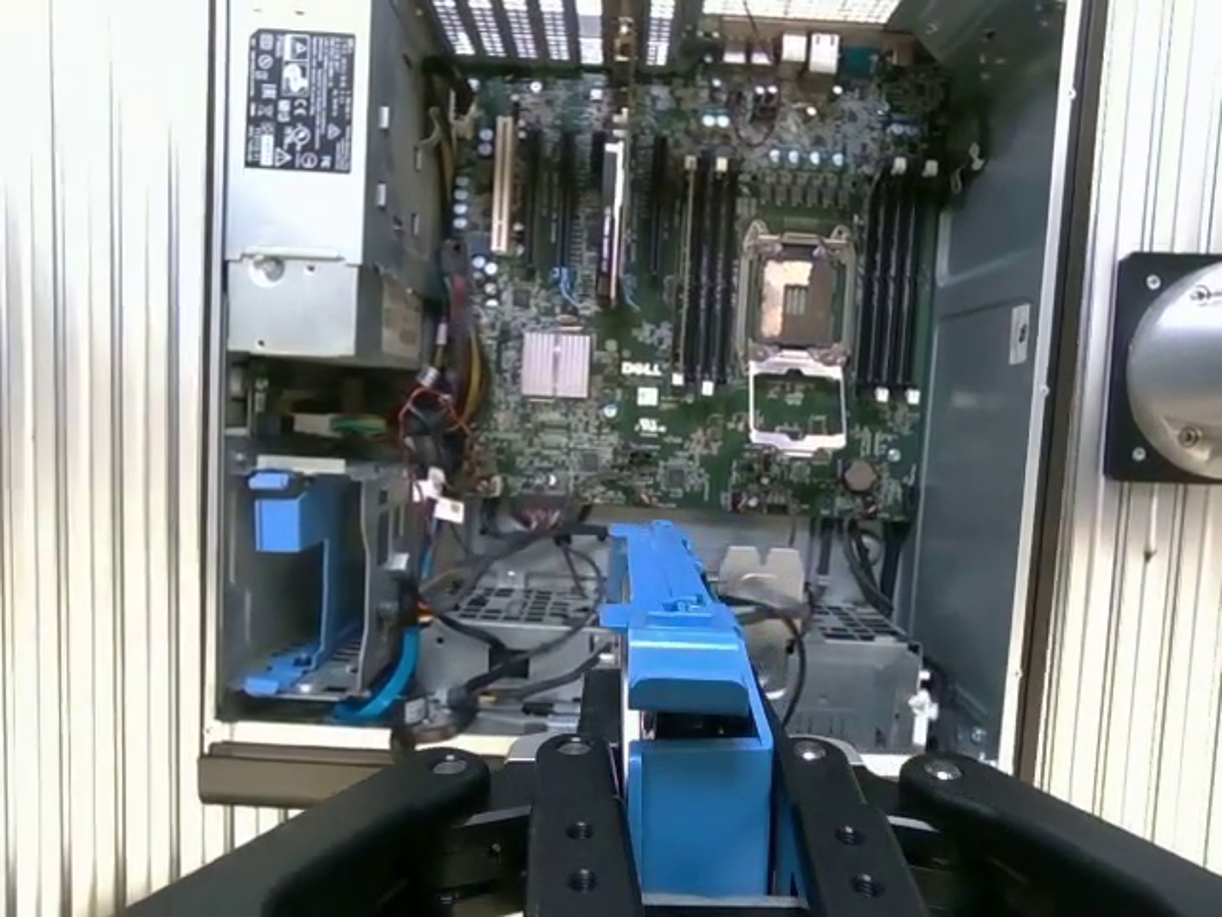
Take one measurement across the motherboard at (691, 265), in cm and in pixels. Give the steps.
Actual size ~ 28.5 cm
Endpoints: (682, 506), (700, 73)
Apparent size = sqrt((700 - 682)**2 + (506 - 73)**2) = 433 px
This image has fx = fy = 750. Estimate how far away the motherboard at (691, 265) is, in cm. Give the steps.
Depth = focal length * actual size / apparent size = 750 * 28.5 / 433 = 49.4 cm
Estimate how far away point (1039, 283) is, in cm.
35.8
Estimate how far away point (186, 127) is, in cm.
51.3
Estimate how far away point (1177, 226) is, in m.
0.517
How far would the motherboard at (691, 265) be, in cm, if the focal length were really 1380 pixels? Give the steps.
Depth = focal length * actual size / apparent size = 1380 * 28.5 / 433 = 90.8 cm
